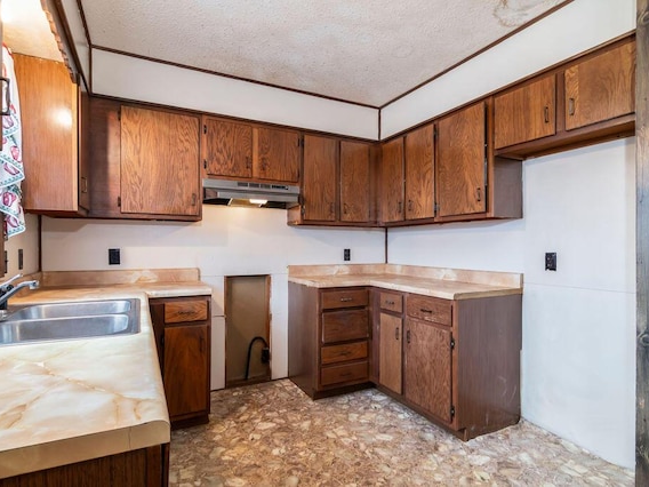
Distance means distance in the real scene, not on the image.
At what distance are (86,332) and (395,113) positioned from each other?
2950 mm

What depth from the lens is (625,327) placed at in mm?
1951

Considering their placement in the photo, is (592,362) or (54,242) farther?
(54,242)

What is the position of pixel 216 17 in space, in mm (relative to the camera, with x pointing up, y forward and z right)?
(1362, 2220, -652)

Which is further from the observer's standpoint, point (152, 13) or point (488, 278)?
point (488, 278)

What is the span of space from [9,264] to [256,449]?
5.52 feet

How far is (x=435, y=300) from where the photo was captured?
239 centimetres

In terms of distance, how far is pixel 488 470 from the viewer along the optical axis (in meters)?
1.97

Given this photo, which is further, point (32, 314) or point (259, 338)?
point (259, 338)

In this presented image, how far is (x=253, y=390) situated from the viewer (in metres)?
3.02

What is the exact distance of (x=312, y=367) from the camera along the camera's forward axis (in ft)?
9.39

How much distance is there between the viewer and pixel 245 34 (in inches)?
94.6

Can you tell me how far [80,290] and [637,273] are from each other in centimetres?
299

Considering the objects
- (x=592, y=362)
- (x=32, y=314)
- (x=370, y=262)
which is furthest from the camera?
(x=370, y=262)

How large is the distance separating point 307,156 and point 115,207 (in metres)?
1.52

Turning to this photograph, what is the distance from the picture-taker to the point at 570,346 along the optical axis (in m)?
2.22

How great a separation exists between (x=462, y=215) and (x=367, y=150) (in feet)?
4.08

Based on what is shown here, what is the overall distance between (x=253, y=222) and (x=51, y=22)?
6.20 feet

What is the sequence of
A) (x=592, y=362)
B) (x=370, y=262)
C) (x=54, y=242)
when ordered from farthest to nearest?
(x=370, y=262), (x=54, y=242), (x=592, y=362)

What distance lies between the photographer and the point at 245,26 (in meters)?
2.31

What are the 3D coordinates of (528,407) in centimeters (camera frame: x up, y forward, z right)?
(-109, 246, 136)

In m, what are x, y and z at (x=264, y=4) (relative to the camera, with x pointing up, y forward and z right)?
(1.36, 2.09, -0.34)

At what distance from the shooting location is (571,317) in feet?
7.26
